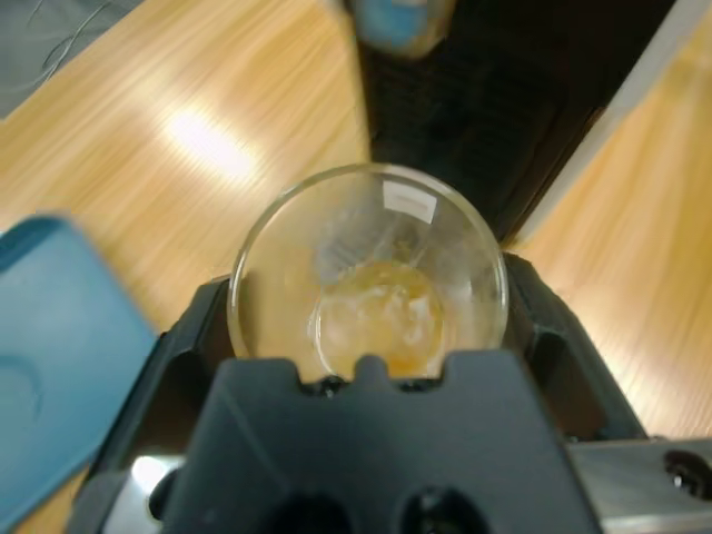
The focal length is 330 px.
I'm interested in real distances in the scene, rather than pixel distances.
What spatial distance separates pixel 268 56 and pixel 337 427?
0.32 m

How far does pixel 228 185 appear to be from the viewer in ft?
0.76

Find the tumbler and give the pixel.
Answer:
(367, 261)

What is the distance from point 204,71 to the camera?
0.27 m

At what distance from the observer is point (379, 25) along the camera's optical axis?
0.07 meters

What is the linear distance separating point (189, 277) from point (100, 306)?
5.7 cm

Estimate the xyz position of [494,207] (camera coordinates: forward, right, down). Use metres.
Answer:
(0.154, 0.061, -0.038)

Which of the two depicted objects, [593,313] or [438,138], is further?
[593,313]

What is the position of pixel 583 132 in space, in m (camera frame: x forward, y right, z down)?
(0.105, 0.071, -0.050)

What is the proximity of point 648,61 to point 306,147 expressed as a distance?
0.20 meters

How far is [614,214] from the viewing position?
202mm

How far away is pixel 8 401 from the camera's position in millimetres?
189

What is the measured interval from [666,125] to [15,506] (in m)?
0.47

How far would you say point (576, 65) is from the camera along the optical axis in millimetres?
85

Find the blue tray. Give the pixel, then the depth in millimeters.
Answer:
[56,346], 199 millimeters

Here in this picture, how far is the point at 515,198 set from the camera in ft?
0.47

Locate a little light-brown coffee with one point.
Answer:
[378, 325]

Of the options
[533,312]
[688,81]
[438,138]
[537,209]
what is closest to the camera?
[533,312]

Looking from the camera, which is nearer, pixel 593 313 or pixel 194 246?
pixel 593 313

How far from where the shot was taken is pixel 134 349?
0.637 feet
